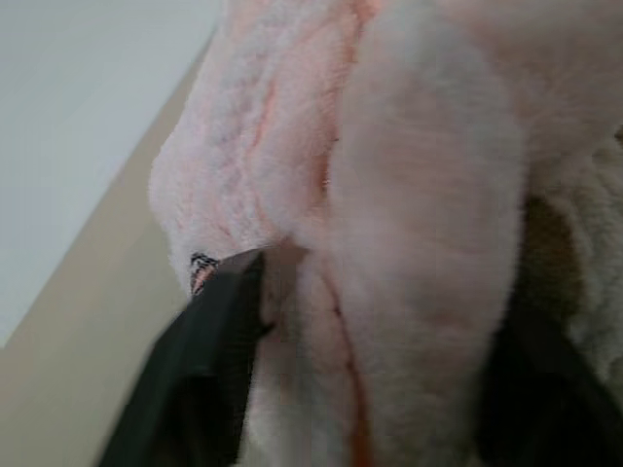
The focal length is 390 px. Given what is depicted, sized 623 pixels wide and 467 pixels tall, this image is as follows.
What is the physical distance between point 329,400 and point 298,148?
1.97 inches

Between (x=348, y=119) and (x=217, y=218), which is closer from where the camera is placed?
(x=348, y=119)

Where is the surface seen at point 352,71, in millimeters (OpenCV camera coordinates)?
(8, -29, 69)

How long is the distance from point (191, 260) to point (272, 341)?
3.7 cm

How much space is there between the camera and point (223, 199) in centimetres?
9.9

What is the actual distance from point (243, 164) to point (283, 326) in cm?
3.9

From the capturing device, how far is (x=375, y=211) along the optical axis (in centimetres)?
6.3

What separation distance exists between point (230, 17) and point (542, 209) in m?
0.084

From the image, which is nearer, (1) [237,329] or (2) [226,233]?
(1) [237,329]

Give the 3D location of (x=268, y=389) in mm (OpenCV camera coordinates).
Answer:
(-9, 36, 88)

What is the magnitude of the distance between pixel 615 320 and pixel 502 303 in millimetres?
26

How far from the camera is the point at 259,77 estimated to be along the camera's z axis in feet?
0.286

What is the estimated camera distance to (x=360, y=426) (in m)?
0.069

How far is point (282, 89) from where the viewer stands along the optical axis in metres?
0.083

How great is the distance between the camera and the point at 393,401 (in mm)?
65

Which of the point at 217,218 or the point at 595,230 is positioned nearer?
the point at 595,230

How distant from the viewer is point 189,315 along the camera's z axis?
0.071 metres

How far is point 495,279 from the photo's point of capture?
60 mm

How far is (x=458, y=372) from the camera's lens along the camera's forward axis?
62 millimetres

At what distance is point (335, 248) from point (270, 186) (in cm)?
2.3

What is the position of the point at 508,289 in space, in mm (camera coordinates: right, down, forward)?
(33, 9, 62)
